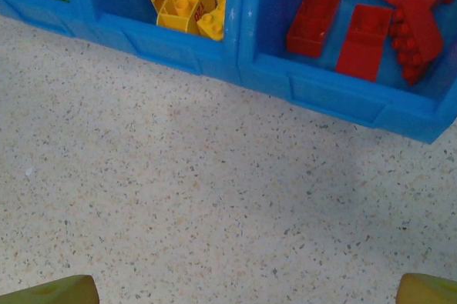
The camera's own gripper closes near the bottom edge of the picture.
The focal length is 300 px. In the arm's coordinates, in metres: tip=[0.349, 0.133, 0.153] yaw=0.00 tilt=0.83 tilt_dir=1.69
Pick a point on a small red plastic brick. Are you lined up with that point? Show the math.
Small red plastic brick: at (311, 25)
Spot straight below the gripper: (270, 292)
Gap right in the picture ~ 0.048 m
Gap up in the picture ~ 0.219 m
Picture right, in the arm's axes = (cos(yaw), sin(yaw)) = (cos(0.00), sin(0.00)) = (1.000, 0.000)
Picture up, in the arm's axes = (-sin(yaw), cos(yaw)) = (0.000, 1.000)
Move = gap right * picture right + gap up * picture up = 0.048 * (1.000, 0.000) + 0.219 * (0.000, 1.000) = (0.048, 0.219) m
Target = tip + move = (0.349, 0.133) + (0.048, 0.219) = (0.397, 0.352) m
Distance to move = sqrt(0.048**2 + 0.219**2) = 0.224 m
Lined up (within 0.02 m)? 0.224 >= 0.02, so no
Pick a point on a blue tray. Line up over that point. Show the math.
Blue tray: at (251, 59)
Spot straight below the gripper: (270, 292)
Gap right in the picture ~ -0.003 m
Gap up in the picture ~ 0.155 m
Picture right, in the arm's axes = (cos(yaw), sin(yaw)) = (cos(0.00), sin(0.00)) = (1.000, 0.000)
Picture up, in the arm's axes = (-sin(yaw), cos(yaw)) = (0.000, 1.000)
Move = gap right * picture right + gap up * picture up = -0.003 * (1.000, 0.000) + 0.155 * (0.000, 1.000) = (-0.003, 0.155) m
Target = tip + move = (0.349, 0.133) + (-0.003, 0.155) = (0.346, 0.288) m
Distance to move = sqrt((-0.003)**2 + 0.155**2) = 0.155 m
Lined up already (within 0.02 m)? 0.155 >= 0.02, so no
